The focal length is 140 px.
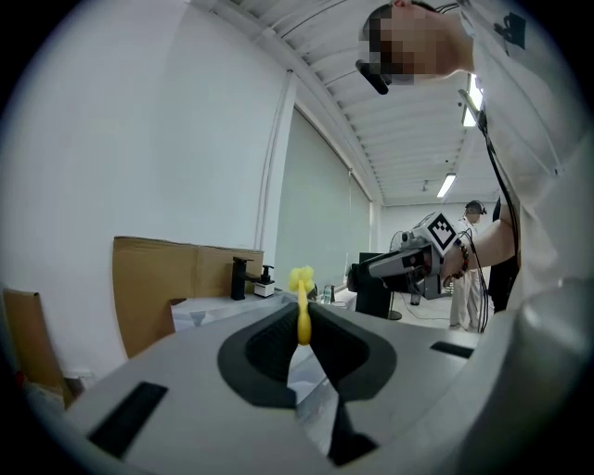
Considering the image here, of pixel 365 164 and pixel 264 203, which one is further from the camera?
pixel 365 164

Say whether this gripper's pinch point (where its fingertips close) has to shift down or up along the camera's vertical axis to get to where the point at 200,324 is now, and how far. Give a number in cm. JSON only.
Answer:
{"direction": "down", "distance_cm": 23.0}

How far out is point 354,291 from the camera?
2151 mm

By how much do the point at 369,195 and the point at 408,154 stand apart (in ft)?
5.086

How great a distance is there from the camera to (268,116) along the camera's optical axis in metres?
0.776

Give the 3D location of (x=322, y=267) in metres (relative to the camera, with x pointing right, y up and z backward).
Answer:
(0.279, -0.382, -1.654)

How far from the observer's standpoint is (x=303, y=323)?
9.5 centimetres

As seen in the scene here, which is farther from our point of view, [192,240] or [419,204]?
[419,204]

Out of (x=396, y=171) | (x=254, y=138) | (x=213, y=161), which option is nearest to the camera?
(x=213, y=161)

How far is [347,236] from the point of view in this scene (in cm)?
230.6

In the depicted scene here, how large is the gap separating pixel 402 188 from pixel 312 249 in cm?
383.2

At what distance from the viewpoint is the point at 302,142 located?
53.90 inches

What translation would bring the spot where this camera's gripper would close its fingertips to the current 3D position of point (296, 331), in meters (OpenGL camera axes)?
(-0.010, -0.020, 0.015)

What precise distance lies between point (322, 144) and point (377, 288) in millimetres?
2004

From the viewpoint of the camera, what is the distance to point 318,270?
5.228 ft

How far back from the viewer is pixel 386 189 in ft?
12.357

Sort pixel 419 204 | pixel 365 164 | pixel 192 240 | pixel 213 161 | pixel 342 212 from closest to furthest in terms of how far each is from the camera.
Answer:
pixel 192 240
pixel 213 161
pixel 342 212
pixel 365 164
pixel 419 204

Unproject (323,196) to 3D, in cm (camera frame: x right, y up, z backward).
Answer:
(29.8, 49.7, -168.7)

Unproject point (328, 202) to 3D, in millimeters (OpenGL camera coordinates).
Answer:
(374, 438, -1780)

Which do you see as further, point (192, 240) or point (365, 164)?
point (365, 164)

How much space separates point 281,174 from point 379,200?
4121 millimetres

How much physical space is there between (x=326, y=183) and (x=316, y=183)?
24.9 centimetres

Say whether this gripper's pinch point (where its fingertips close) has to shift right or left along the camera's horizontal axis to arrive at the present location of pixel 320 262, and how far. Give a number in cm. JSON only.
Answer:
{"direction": "right", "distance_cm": 24.3}

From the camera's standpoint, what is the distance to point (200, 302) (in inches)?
16.35

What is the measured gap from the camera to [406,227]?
12.379 feet

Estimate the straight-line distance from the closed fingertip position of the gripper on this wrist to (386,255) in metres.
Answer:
0.261

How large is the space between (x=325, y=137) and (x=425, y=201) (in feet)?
13.135
